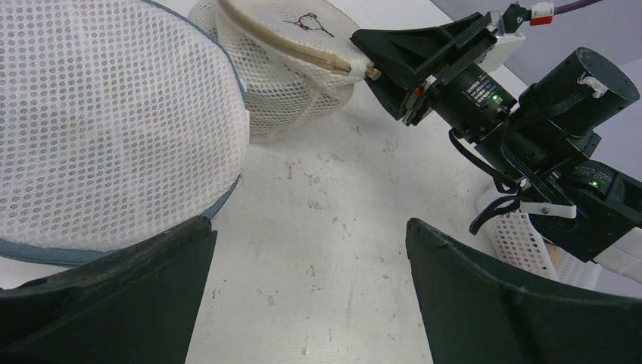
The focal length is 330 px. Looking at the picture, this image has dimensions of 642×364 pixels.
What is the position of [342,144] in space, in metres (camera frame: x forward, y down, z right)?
(0.450, -0.057, 0.032)

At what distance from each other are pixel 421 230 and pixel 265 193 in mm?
266

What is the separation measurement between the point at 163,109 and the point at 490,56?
315mm

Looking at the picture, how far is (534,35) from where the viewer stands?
29.03 inches

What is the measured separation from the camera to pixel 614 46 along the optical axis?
2.395 ft

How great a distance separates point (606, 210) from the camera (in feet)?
0.835

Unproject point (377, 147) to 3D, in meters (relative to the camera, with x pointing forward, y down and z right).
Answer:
(0.488, -0.057, 0.087)

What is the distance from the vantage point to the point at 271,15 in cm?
28.0

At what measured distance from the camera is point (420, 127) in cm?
55.7

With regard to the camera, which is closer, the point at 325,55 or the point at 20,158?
the point at 20,158

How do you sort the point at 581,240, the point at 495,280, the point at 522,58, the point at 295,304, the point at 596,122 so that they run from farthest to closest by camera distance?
the point at 522,58 > the point at 295,304 > the point at 581,240 > the point at 596,122 > the point at 495,280

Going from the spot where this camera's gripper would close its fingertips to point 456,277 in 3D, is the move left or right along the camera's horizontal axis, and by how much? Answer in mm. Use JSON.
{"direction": "right", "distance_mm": 44}

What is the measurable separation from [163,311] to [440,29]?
0.322 meters

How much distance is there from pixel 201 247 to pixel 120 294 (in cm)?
5.2

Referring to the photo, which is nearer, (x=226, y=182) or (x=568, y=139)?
(x=226, y=182)

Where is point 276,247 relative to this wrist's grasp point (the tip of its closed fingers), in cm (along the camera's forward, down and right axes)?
(22.0, 5.2, -4.3)

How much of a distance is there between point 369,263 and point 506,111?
9.81 inches

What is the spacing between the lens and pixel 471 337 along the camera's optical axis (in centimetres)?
8.3

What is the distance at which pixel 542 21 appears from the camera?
0.320 m

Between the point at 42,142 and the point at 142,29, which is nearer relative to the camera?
the point at 42,142

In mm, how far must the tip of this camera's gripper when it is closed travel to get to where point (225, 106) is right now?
98

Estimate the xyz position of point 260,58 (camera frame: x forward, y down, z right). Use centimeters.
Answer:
(27.8, -10.8, -5.0)

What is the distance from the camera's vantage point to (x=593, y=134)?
0.266 metres

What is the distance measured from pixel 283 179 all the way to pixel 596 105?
11.55 inches

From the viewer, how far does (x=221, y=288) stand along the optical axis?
328 millimetres

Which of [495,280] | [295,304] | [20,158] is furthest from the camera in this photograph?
[295,304]

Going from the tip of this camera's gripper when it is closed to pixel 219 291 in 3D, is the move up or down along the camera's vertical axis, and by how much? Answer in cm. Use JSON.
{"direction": "down", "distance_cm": 8.8}
